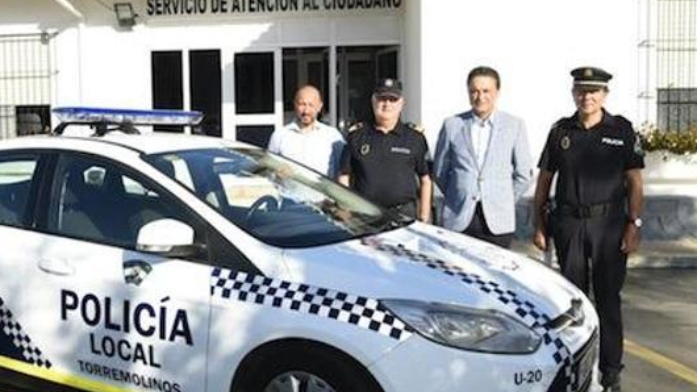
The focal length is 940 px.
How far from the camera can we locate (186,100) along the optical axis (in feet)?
41.0

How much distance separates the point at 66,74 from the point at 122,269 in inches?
357

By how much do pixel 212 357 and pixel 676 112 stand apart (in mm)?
8305

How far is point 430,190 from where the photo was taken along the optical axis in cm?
578

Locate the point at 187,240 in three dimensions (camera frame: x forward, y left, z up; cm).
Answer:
(385, 67, -18)

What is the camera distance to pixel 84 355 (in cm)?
412

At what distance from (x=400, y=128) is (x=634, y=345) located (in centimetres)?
218

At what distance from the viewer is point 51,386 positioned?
424 centimetres

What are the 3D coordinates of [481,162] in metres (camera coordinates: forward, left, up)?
(5.57, -0.77, 0.20)

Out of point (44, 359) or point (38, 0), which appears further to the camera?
point (38, 0)

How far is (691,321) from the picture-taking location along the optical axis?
6999 mm

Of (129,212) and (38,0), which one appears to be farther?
(38,0)

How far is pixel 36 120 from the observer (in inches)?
500

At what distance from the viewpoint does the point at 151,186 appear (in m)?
4.15

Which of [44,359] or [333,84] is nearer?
[44,359]

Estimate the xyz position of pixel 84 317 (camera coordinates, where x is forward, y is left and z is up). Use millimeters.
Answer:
(4084, 1164, -538)

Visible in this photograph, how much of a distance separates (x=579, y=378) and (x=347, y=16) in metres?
9.06

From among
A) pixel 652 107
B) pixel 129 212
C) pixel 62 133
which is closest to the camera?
pixel 129 212

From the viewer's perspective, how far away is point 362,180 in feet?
18.2

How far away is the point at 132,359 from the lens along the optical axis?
13.0ft

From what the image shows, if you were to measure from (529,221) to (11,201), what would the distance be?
22.0 feet

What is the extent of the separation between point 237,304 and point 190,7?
924cm

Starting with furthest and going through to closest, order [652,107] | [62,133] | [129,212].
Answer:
[652,107] > [62,133] > [129,212]
